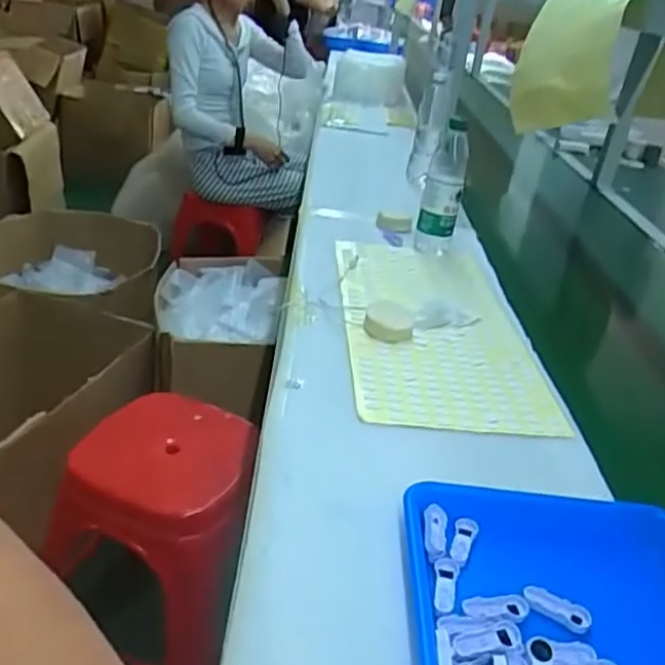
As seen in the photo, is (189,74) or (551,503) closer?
(551,503)

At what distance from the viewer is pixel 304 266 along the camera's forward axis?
3.352 feet

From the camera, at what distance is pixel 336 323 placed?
907mm

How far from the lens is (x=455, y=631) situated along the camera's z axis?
484 millimetres

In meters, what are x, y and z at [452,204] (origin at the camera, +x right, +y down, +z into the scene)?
(0.204, -0.218, 1.155)

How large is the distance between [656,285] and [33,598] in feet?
6.786

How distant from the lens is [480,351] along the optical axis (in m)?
0.894

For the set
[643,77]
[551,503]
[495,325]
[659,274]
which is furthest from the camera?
[659,274]

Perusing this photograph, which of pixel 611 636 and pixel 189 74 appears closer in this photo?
pixel 611 636

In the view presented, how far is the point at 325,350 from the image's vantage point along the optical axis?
83.7cm

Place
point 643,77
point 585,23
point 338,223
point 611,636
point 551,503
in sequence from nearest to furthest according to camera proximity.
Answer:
point 611,636, point 551,503, point 585,23, point 338,223, point 643,77

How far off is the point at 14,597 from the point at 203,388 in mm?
1114

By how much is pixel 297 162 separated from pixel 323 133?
407mm

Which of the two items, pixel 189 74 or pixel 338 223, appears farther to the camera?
pixel 189 74

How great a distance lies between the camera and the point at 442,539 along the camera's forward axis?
1.859 ft

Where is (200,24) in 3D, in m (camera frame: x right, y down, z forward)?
(-0.402, -0.939, 2.058)

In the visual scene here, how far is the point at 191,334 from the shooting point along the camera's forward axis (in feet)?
5.252

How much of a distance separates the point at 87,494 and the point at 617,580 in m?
0.770

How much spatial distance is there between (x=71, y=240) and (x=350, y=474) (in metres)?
1.732

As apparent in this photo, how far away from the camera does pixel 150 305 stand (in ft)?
5.406

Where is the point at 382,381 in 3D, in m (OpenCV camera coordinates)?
(0.058, 0.057, 0.790)

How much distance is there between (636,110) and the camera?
1662 mm

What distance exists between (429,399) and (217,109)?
1826 millimetres
